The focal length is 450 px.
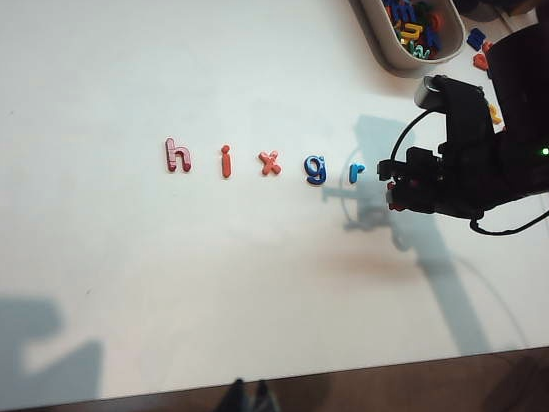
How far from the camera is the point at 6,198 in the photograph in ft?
1.232

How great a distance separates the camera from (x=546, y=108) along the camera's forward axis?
29.8 centimetres

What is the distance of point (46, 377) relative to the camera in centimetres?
34.8

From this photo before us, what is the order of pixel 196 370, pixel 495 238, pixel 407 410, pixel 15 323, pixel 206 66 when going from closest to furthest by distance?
pixel 15 323 < pixel 196 370 < pixel 206 66 < pixel 495 238 < pixel 407 410

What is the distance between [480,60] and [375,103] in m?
0.214

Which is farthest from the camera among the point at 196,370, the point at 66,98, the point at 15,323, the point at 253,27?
the point at 253,27

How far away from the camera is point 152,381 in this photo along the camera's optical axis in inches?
14.68

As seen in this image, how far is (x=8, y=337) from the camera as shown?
348 mm

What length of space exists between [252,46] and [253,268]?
25.0 cm

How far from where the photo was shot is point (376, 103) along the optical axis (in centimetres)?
55.5

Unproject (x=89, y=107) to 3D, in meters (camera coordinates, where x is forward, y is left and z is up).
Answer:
(0.423, 0.167, 0.089)

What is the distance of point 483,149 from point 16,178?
14.98 inches

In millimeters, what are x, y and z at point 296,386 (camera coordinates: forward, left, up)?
(1160, -57, -465)

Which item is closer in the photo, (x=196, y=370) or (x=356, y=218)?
(x=196, y=370)

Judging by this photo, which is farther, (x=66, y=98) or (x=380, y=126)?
(x=380, y=126)

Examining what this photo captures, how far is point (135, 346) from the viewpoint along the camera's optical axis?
37.7 centimetres

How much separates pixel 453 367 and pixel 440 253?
3.254ft

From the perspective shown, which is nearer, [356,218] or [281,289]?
[281,289]

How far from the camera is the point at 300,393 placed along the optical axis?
1157mm

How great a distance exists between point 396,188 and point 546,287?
1.013 ft

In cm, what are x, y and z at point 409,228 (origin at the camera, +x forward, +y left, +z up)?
(51.6, -15.5, -2.6)

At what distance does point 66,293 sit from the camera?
0.370 m

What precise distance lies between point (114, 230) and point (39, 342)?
103mm
